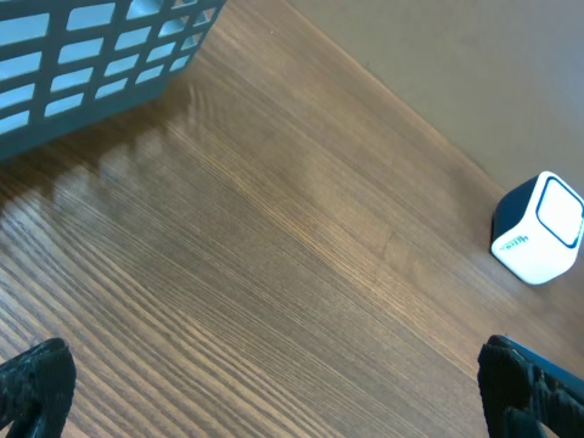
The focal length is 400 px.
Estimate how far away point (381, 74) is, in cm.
61.2
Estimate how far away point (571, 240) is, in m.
0.49
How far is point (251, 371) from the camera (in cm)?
26.9
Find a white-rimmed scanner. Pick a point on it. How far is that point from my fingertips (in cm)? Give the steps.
Where the fingertips would meet: pixel (274, 360), depth ≈ 9.5 cm
White-rimmed scanner: pixel (540, 217), depth ≈ 48.5 cm
Forward = object depth - fingertip depth = 48.5 - 9.5 = 39.0 cm
Right of the fingertips ≈ 32.5 cm
Down from the fingertips ≈ -3.7 cm
Distance = √(forward² + right² + down²) = √(39.0² + 32.5² + (-3.7)²) = 50.9 cm
